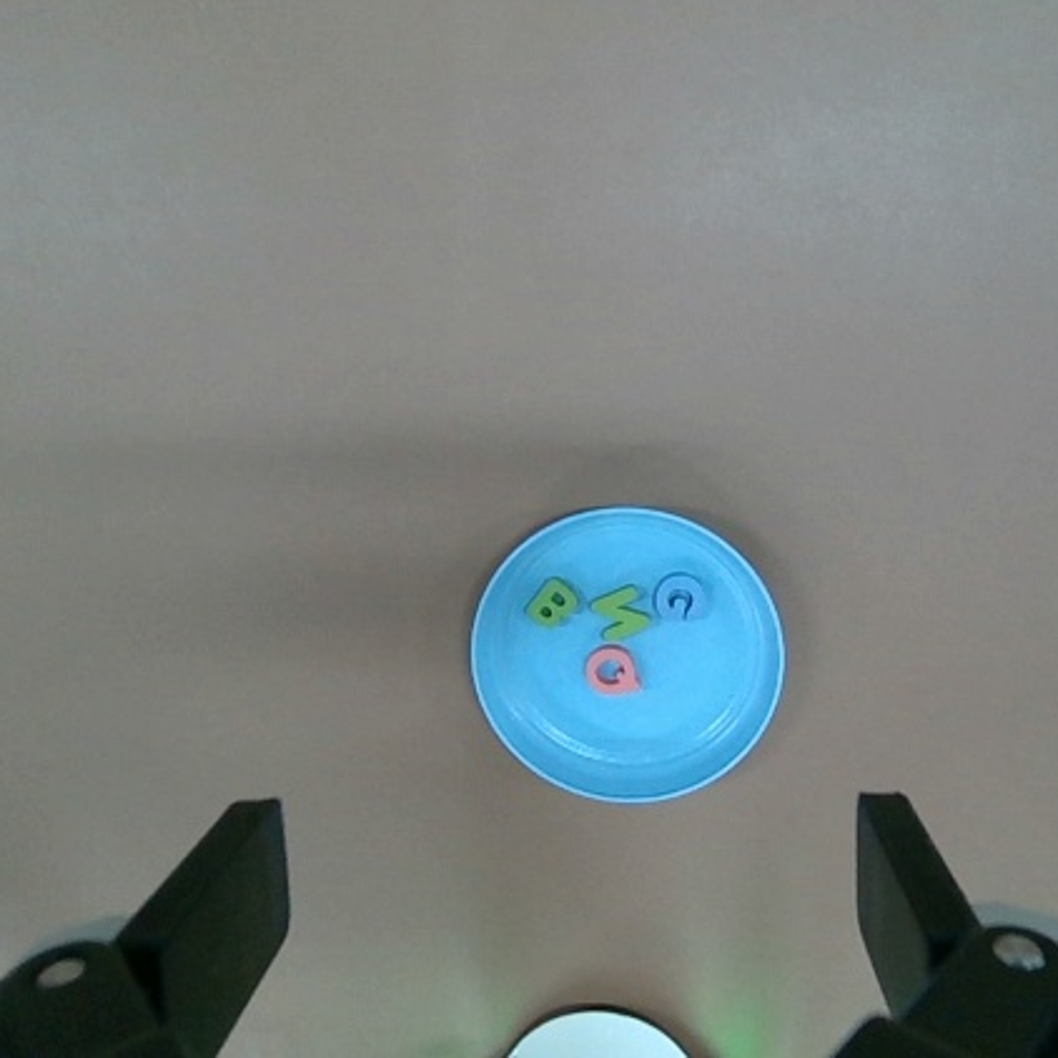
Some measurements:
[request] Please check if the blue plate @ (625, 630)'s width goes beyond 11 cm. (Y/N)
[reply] Y
